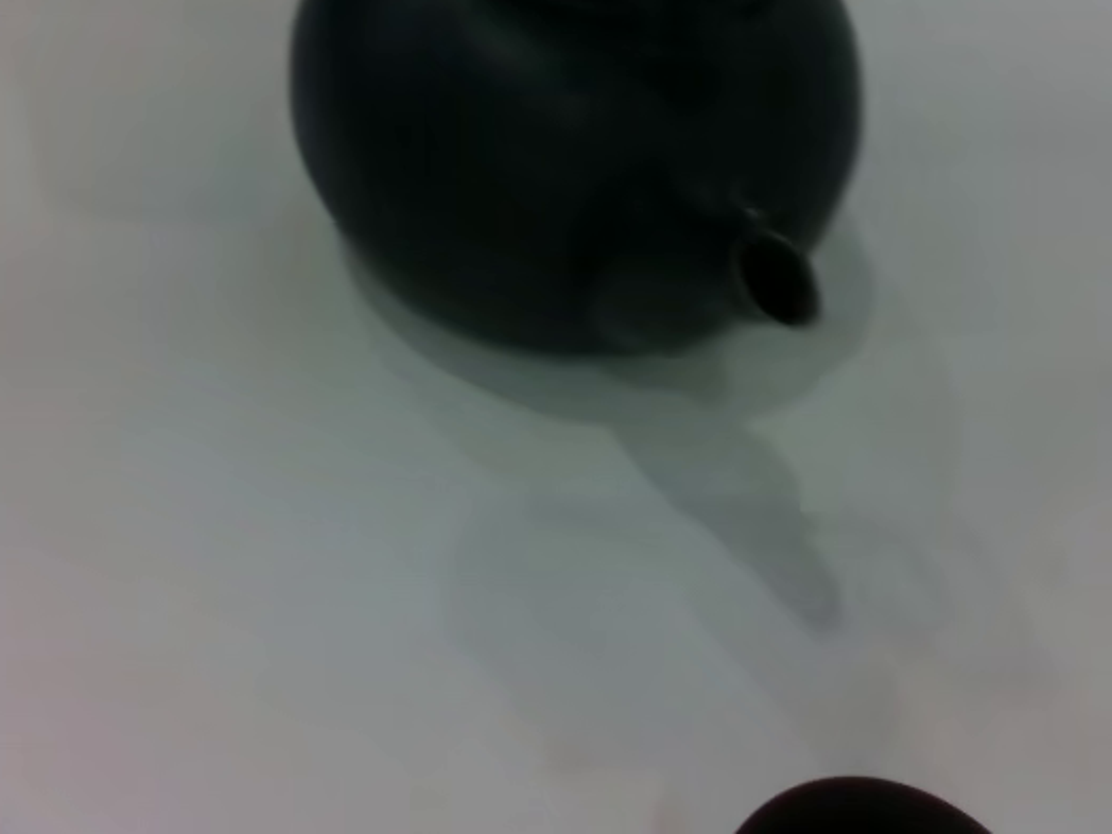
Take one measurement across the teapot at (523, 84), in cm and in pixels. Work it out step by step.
Physical span ≈ 12.4 cm
Edge pixels: (291, 84), (860, 84)
Span in the image = 860 - 291 = 569 px
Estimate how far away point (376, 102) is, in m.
0.261
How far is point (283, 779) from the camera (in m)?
0.226
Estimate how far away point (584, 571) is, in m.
0.264
